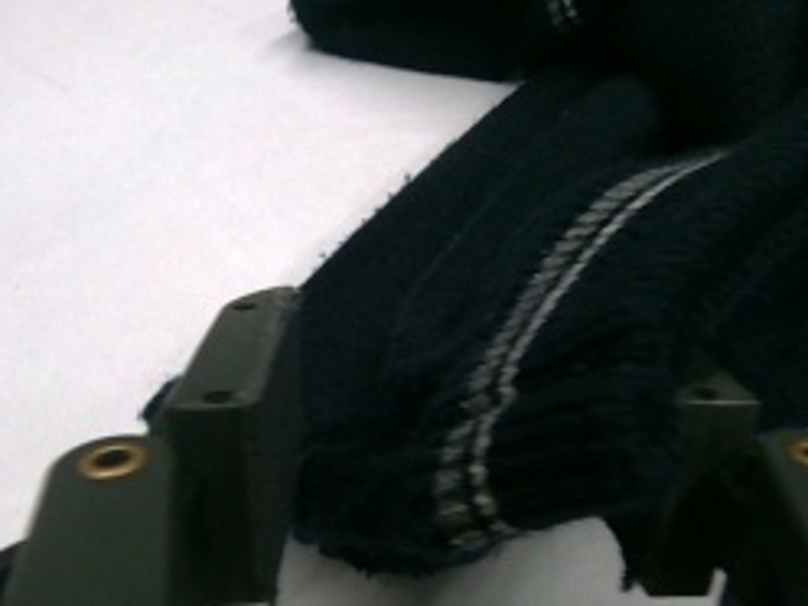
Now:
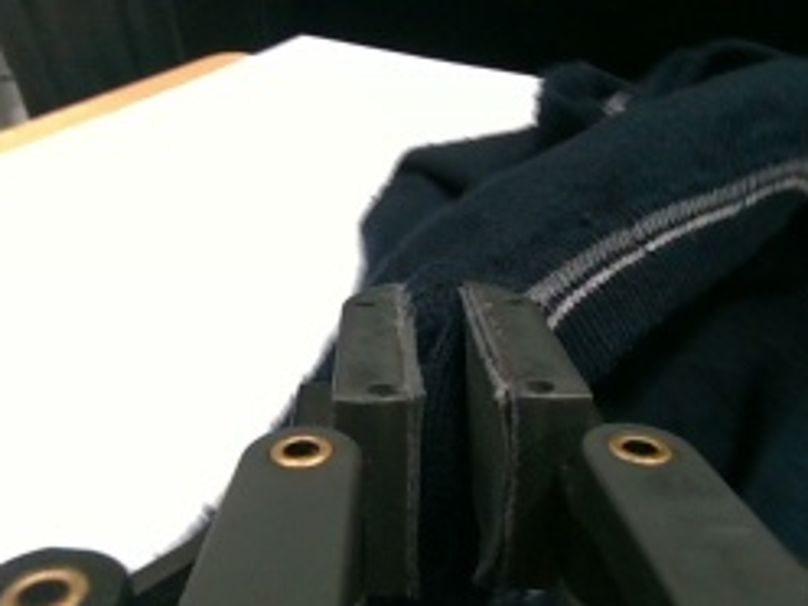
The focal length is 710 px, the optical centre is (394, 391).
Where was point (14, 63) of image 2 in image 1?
out of view
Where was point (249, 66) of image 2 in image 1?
out of view
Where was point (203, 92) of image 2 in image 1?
out of view
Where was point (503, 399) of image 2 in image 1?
moved
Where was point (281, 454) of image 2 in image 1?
on the gripper
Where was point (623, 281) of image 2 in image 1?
moved
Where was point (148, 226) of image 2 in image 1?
out of view
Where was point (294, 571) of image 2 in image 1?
on the gripper
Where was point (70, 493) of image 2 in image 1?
[277, 120]
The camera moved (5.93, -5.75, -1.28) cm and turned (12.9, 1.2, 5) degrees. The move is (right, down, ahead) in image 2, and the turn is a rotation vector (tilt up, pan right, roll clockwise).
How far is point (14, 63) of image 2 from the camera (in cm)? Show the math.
Match in image 1: out of view, so can't triangulate
Depth by eye: about 157.0 cm
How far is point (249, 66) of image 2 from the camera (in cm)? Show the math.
Match in image 1: out of view, so can't triangulate
Depth by eye: about 56.1 cm
